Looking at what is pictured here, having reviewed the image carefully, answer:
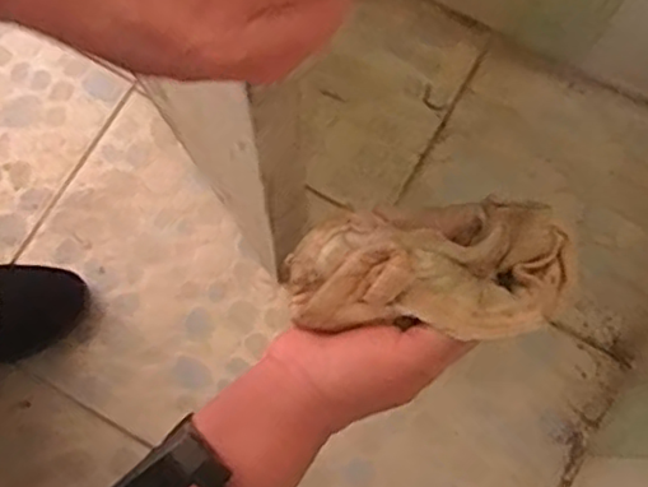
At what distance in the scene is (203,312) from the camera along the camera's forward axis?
31.36 inches

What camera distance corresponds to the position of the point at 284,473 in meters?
0.41

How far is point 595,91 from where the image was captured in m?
0.81

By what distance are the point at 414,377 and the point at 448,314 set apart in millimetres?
40

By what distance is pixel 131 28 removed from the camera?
0.26 m

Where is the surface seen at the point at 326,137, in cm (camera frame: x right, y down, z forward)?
(0.3, -10.8, 81.5)

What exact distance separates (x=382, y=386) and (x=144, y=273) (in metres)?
0.44

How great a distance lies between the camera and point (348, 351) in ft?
1.34

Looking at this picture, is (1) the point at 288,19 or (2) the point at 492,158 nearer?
(1) the point at 288,19

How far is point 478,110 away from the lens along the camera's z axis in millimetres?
833

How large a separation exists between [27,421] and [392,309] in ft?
1.62

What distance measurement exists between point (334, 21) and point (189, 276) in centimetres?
54.2

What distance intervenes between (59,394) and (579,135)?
58.1 cm

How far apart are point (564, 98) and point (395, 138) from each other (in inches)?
7.17

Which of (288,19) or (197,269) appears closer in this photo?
(288,19)

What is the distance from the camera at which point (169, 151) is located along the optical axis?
2.705 feet

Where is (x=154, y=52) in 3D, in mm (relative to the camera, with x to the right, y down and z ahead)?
(-55, -62, 267)

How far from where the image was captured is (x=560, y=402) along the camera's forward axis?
74.2 cm

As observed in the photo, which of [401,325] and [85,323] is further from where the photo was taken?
[85,323]

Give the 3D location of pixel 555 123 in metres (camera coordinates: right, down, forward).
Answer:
(0.242, -0.125, 0.821)

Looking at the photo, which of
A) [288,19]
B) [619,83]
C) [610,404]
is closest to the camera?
[288,19]

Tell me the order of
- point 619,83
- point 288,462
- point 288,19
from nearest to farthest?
point 288,19 → point 288,462 → point 619,83

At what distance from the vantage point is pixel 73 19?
268mm
